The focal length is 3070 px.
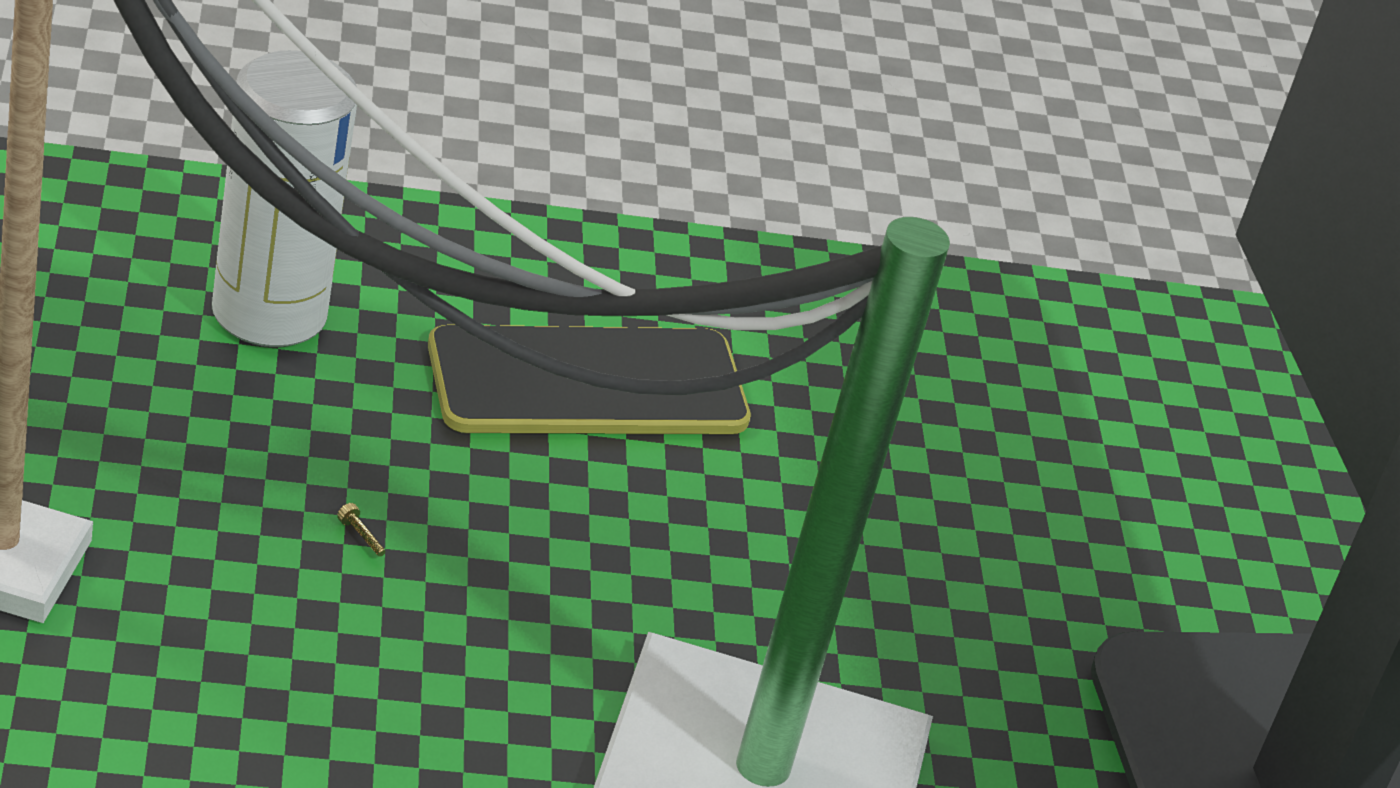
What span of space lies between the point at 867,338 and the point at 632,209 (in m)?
1.73

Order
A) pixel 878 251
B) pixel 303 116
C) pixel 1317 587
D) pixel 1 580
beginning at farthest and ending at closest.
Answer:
pixel 1317 587, pixel 303 116, pixel 1 580, pixel 878 251

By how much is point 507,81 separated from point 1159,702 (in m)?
1.71

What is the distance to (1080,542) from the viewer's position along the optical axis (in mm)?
1409

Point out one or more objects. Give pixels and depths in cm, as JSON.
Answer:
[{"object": "can", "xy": [258, 239], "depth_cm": 136.4}, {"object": "phone", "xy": [569, 406], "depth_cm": 140.2}]

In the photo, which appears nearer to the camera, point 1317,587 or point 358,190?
point 358,190

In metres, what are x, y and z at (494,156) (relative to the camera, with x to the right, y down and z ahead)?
(-0.190, -0.219, 2.833)

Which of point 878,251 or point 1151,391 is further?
point 1151,391

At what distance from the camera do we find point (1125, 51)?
3179 millimetres

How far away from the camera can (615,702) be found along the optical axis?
4.187ft

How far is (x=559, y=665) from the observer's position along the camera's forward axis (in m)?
1.29

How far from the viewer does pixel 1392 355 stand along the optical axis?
124.8cm

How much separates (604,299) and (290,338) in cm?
32.5

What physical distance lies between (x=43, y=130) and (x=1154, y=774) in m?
0.53

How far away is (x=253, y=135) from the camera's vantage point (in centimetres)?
110.5

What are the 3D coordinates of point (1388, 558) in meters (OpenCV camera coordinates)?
(0.267, 0.064, 1.189)

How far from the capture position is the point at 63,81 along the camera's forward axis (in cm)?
279.7

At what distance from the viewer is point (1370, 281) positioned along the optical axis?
1.27 meters
